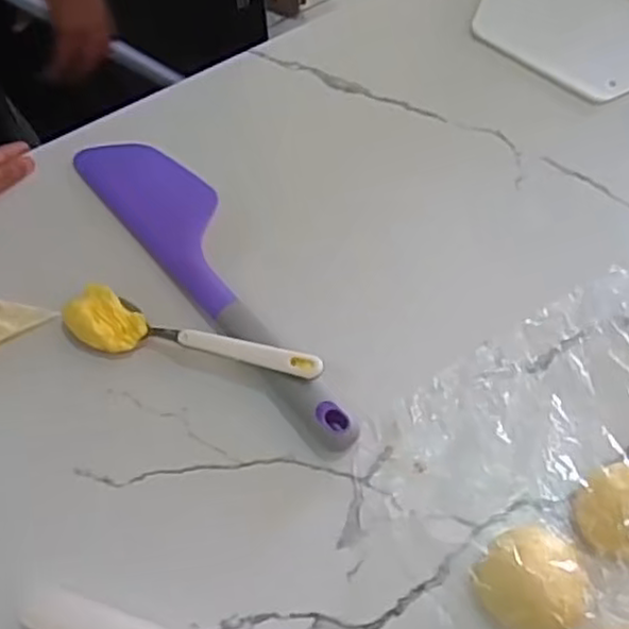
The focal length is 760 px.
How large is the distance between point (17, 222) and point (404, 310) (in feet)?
1.01

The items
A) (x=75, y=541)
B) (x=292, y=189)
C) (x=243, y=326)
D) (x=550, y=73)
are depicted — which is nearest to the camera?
(x=75, y=541)

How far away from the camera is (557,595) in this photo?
419mm

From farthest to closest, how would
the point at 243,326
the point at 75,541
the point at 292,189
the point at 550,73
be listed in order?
the point at 550,73, the point at 292,189, the point at 243,326, the point at 75,541

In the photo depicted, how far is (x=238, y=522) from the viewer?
486 mm

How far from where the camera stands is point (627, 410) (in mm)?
493

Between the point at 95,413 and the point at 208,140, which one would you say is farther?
the point at 208,140

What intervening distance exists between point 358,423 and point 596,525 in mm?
159

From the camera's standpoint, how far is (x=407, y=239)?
575 mm

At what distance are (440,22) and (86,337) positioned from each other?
0.42 meters

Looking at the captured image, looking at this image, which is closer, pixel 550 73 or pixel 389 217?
pixel 389 217

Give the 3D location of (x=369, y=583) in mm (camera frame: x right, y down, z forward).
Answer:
(34, 166, 462)

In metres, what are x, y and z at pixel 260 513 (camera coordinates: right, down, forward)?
(-0.035, 0.129, 0.487)

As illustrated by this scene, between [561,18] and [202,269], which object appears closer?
[202,269]

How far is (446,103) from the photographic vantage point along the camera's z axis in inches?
25.78

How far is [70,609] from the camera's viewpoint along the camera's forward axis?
453mm

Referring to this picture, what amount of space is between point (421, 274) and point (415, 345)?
5.8cm

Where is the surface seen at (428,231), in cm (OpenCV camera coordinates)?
(8.6, -6.3, 57.9)

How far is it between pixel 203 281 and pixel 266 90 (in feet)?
0.61

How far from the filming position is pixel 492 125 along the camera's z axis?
637 millimetres

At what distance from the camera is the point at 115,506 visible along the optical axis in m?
0.49

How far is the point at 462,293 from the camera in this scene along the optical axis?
0.56 m

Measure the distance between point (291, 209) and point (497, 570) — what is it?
0.990 ft
